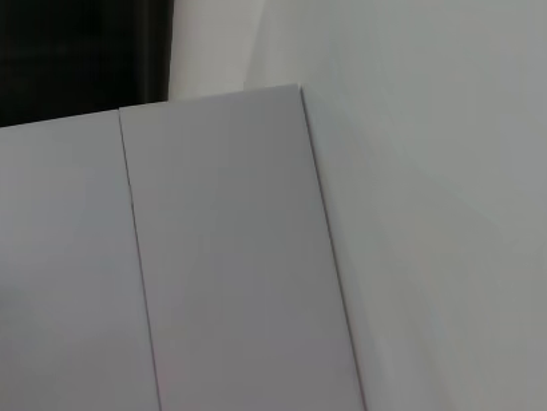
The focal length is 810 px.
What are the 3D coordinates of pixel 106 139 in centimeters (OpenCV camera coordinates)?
(-13.7, -5.4, 68.4)

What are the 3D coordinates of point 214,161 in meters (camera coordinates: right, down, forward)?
(-0.050, -0.037, 0.693)

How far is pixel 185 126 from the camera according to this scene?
70.2cm

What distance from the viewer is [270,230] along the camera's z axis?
0.678m

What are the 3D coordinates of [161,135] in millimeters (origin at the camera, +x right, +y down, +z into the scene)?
(-94, -58, 695)

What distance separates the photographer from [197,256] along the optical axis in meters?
0.661

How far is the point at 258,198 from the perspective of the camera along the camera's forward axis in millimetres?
687

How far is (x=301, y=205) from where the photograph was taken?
689mm

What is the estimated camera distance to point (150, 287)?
0.647 m

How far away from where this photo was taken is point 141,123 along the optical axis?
69.6cm

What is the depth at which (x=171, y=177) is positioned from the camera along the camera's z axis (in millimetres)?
683

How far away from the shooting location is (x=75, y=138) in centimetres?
68.1
